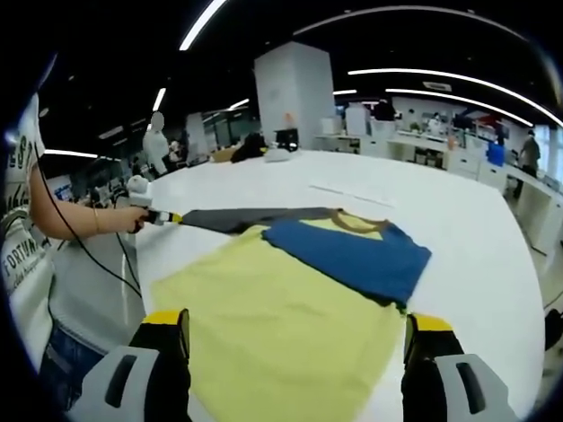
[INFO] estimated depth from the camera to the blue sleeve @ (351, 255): 297 millimetres
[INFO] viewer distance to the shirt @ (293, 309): 227 millimetres
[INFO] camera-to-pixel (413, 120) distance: 4003 millimetres
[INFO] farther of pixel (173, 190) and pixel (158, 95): pixel (158, 95)
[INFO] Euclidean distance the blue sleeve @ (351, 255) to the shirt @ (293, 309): 136 millimetres
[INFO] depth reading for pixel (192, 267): 333 millimetres
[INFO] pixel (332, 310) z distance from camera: 216 millimetres
